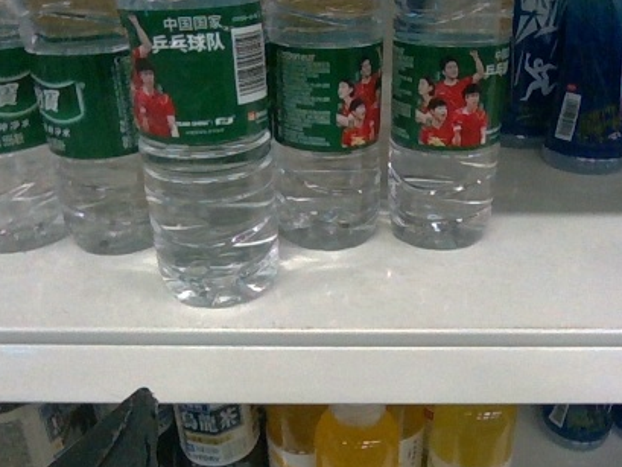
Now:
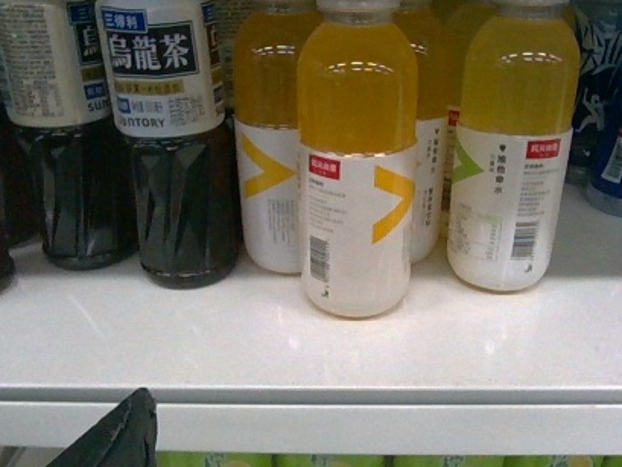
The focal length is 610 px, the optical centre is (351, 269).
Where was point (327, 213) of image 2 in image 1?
out of view
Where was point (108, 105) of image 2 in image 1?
[174, 419]
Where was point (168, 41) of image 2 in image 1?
[224, 416]
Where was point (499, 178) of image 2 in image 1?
out of view
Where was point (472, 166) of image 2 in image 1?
out of view
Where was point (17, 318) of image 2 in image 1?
out of view
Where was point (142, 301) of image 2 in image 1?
out of view
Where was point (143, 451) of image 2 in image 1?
on the gripper
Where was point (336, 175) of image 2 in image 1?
out of view
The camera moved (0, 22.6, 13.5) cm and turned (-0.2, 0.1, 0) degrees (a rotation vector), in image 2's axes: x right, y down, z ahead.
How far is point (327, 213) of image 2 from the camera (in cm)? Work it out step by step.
In image 1: out of view, so can't triangulate
Estimated depth ~ 32.3 cm
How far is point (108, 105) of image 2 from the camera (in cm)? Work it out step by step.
In image 1: (174, 419)
Lens distortion: small
With the camera's turn undone = (174, 419) rotated by (0.2, -0.1, 0) degrees = (173, 417)
Shift in y = 417 - 105 = 312 px
Pixels from centre = 417 - 269 = 148 px
Depth = (focal length * move down - pixels from centre * move ahead) / shift = (610 * 22.6 - 148 * 13.5) / 312 = (13786 - 1998) / 312 = 11788 / 312 = 37.8 cm
